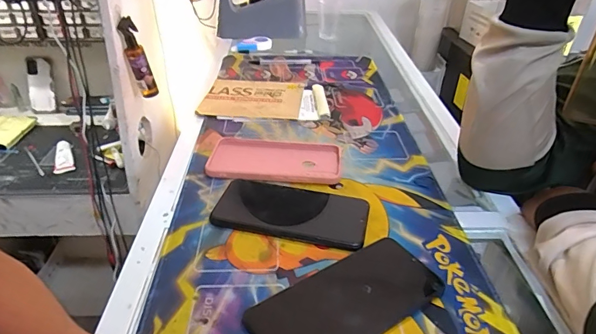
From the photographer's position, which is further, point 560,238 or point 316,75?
point 316,75

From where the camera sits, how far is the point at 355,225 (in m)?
0.418

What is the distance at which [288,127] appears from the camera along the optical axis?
0.599 meters

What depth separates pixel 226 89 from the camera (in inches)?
27.13

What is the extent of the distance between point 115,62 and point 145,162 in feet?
0.810

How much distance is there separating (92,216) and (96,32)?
0.473 m

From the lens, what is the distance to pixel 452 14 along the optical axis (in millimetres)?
1144

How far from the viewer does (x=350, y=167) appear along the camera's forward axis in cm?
51.4

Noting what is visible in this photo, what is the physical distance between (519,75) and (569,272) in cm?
17.5

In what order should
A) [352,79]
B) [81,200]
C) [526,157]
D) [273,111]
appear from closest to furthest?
1. [526,157]
2. [273,111]
3. [352,79]
4. [81,200]

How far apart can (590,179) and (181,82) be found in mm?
1074

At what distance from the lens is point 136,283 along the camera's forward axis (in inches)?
14.47

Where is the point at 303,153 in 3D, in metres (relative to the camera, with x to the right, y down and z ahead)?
(0.007, -0.017, 0.530)

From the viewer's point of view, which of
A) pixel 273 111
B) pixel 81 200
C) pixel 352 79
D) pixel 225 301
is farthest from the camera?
pixel 81 200

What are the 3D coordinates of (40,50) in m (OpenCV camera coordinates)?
(-0.725, -0.329, 1.169)

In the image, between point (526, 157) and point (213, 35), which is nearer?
point (526, 157)

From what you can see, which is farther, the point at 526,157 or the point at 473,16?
the point at 473,16

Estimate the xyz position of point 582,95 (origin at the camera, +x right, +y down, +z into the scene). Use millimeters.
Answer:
(284, -72, 416)

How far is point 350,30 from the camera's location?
1.119m

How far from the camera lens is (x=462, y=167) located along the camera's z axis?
483mm

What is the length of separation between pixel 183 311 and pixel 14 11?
1.020 meters

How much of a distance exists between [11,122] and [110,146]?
340 mm

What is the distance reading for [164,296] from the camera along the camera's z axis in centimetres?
35.2
